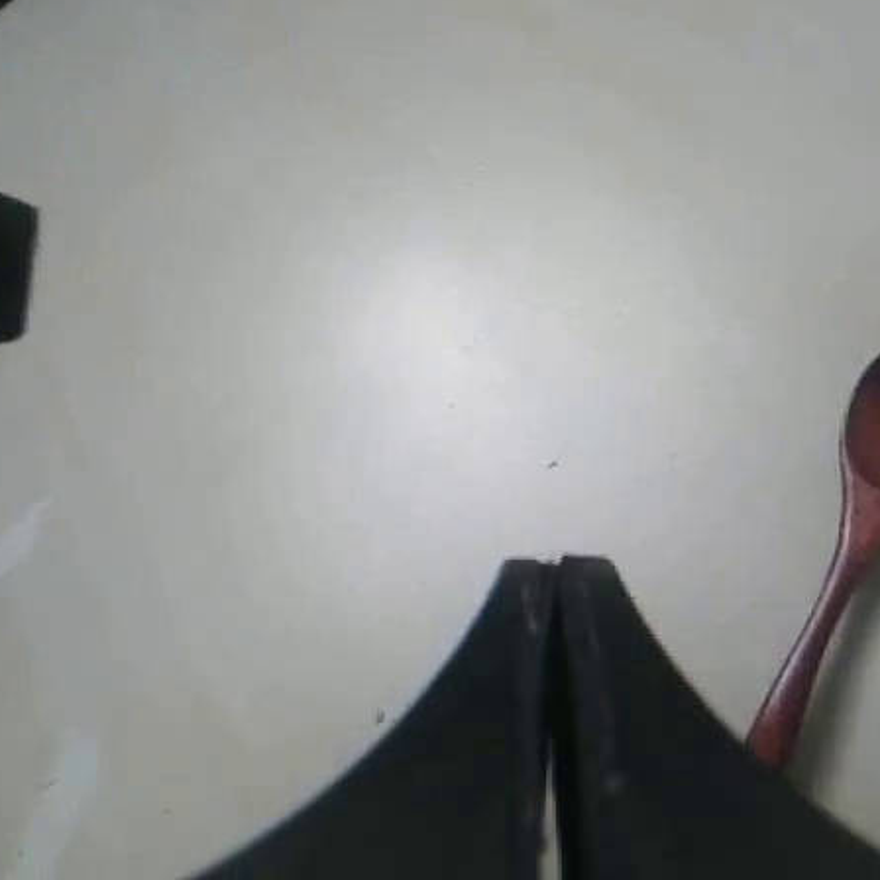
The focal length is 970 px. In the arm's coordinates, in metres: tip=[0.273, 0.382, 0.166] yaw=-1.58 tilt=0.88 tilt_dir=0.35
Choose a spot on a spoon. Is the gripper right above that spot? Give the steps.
Spoon: pixel (879, 511)
Spot straight below the gripper: (789, 747)
Offset right in the image ≈ 0.030 m
Offset up in the image ≈ 0.061 m
Image right, in the arm's axes = (cos(yaw), sin(yaw)) = (cos(-1.58), sin(-1.58)) = (-0.009, -1.000)
Image up, in the arm's axes = (-sin(yaw), cos(yaw)) = (1.000, -0.009)
Move = offset right × image right + offset up × image up = 0.030 × (-0.009, -1.000) + 0.061 × (1.000, -0.009) = (0.061, -0.031) m
Target = tip + move = (0.273, 0.382) + (0.061, -0.031) = (0.334, 0.351) m
Distance to move = √(0.061² + (-0.031)²) = 0.068 m
Lined up (within 0.02 m)? 0.068 ≥ 0.02, so no
